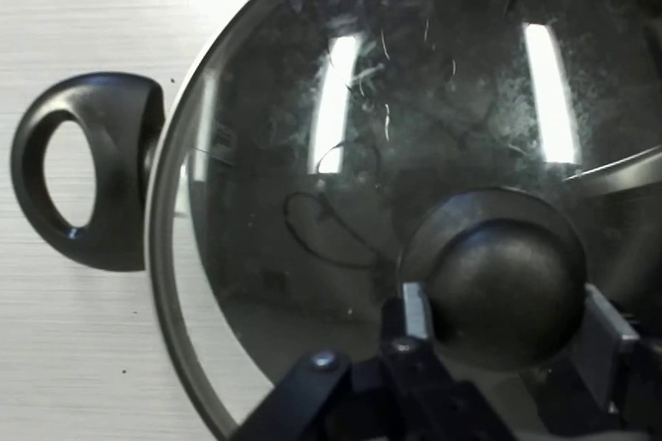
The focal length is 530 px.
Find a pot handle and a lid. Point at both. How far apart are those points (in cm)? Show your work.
Pot handle: at (110, 102), depth ≈ 20.7 cm
Lid: at (502, 151), depth ≈ 20.0 cm
Offset in the image plane ≈ 15.4 cm
Depth offset = 20.7 − 20.0 = 0.7 cm
Total distance = √(offset in the image plane² + depth offset²) = √(15.4² + 0.7²) = 15.4 cm
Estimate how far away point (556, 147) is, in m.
0.199
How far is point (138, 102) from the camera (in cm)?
20.8
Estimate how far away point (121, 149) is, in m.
0.209
